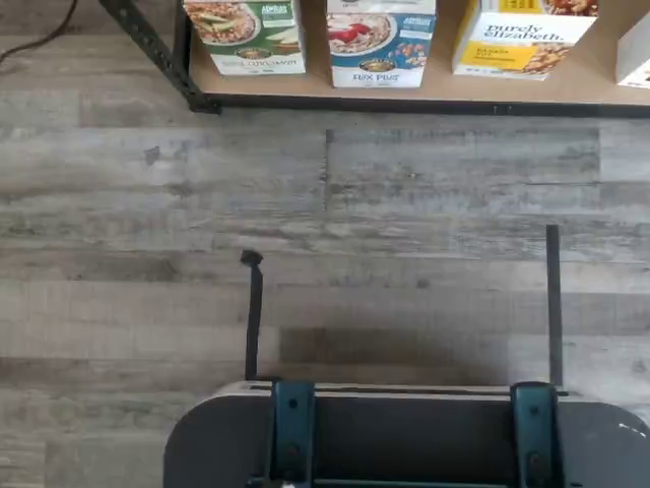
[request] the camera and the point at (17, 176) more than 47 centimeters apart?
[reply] Yes.
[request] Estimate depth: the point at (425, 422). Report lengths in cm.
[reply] About 61.5 centimeters.
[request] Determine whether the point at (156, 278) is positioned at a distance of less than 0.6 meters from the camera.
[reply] No.
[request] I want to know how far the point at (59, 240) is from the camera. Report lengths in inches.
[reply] The point at (59, 240) sits about 38.8 inches away.
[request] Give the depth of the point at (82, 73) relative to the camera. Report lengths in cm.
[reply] Its depth is about 100.4 centimeters.
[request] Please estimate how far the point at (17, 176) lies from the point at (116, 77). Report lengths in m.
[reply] 0.225 meters or so.
